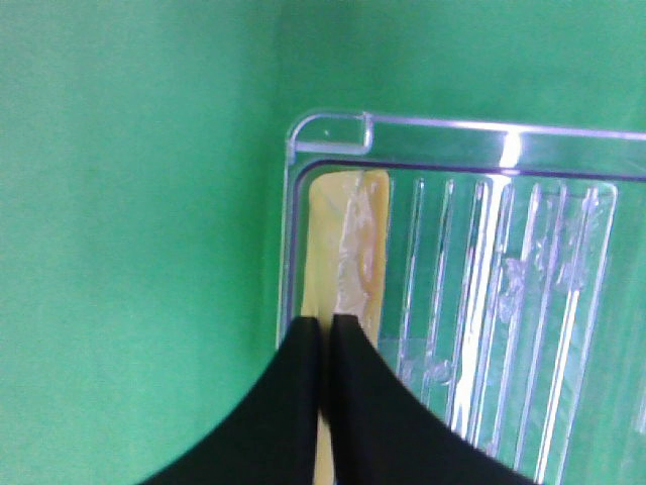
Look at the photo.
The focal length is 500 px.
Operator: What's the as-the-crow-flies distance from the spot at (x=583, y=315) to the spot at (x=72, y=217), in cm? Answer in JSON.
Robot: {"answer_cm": 19.4}
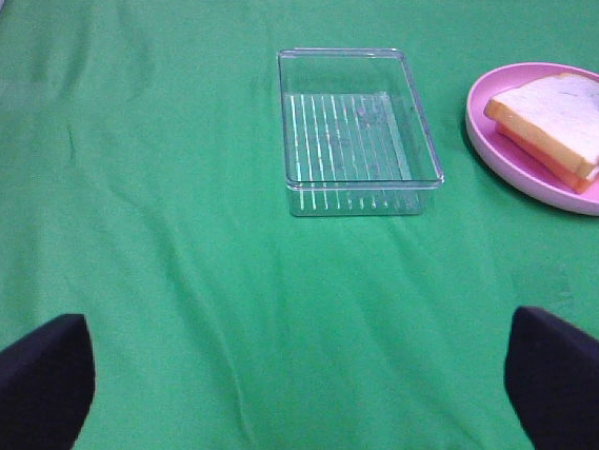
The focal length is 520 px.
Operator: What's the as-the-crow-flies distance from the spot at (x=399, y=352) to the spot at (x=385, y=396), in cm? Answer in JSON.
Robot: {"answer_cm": 3.5}
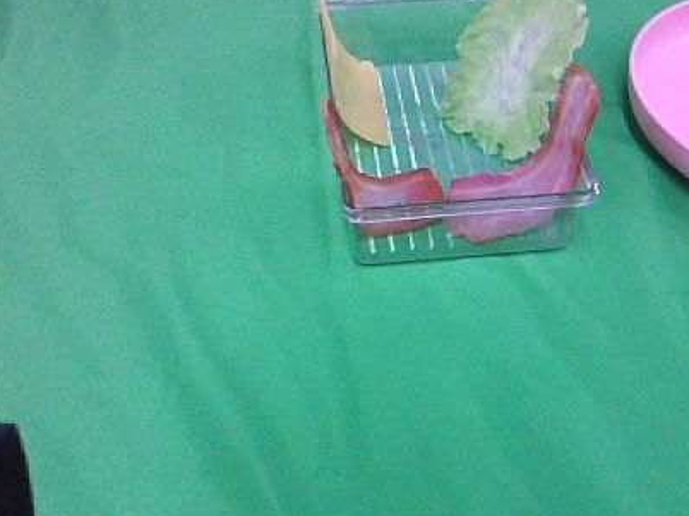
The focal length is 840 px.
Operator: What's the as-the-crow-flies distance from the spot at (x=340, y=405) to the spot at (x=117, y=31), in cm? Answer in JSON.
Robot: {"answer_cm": 33.5}
